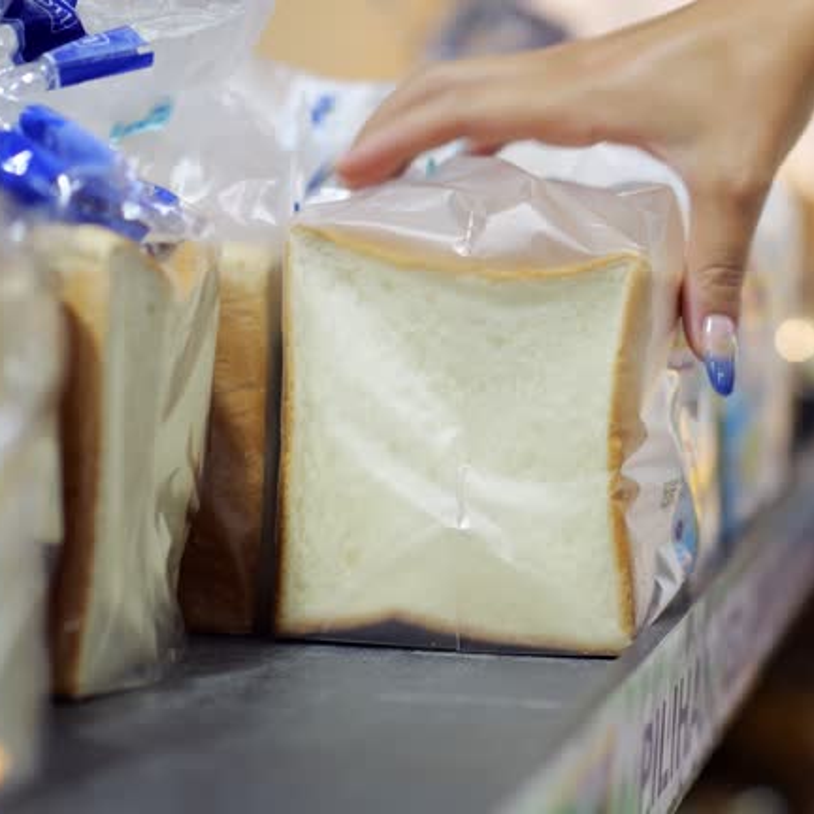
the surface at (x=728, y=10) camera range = 701 millimetres
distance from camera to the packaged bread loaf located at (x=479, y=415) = 658 millimetres
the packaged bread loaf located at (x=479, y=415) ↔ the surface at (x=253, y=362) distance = 80 millimetres
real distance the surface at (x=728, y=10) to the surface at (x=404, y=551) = 206 millimetres
